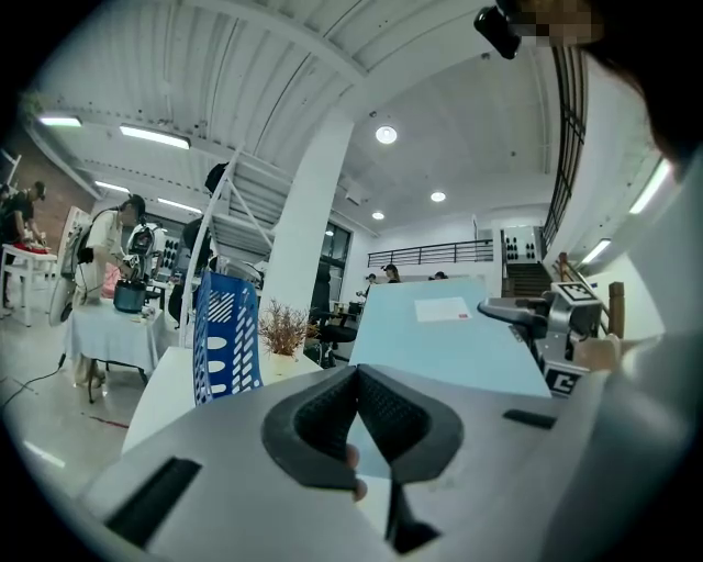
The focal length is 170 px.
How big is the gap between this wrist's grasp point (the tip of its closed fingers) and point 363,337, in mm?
151

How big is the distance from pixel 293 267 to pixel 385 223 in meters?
8.321

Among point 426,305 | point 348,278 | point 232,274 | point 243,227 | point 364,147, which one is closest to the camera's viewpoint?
point 426,305

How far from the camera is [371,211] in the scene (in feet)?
25.713

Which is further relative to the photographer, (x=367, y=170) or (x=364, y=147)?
(x=367, y=170)

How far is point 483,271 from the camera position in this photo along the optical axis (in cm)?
490.4

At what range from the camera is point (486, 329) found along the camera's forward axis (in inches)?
7.60

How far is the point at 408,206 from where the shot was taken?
703.1 cm

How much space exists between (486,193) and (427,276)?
4.115 m

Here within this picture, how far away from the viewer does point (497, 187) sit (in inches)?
179.26

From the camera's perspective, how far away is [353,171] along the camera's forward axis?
5698mm

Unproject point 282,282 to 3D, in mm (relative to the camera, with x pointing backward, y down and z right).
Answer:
(-884, -5, -400)

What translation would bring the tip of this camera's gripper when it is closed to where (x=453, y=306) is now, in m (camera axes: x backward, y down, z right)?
(-0.139, -0.015, 0.155)

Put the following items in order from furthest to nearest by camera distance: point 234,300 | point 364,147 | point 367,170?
point 367,170 > point 364,147 > point 234,300

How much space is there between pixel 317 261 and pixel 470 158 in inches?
249.71

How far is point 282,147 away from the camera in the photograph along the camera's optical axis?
1.808 metres

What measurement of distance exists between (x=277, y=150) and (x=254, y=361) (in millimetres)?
2767

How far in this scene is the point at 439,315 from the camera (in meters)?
0.242

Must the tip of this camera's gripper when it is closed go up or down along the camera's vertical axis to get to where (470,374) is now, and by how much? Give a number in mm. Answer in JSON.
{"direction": "down", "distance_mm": 51}

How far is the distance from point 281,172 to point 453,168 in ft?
20.347

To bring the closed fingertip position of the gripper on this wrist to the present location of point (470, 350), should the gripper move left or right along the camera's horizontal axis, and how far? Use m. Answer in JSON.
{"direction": "right", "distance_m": 0.140}

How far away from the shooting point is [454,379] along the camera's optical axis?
0.157 meters

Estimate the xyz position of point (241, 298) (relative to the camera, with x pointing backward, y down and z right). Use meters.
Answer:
(-0.305, 0.030, -0.235)

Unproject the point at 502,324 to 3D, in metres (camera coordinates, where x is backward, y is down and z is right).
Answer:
(-0.189, 0.059, 0.214)

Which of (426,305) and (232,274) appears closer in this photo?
(426,305)

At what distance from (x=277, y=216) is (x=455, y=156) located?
582.9 cm

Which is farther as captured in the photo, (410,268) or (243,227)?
(410,268)
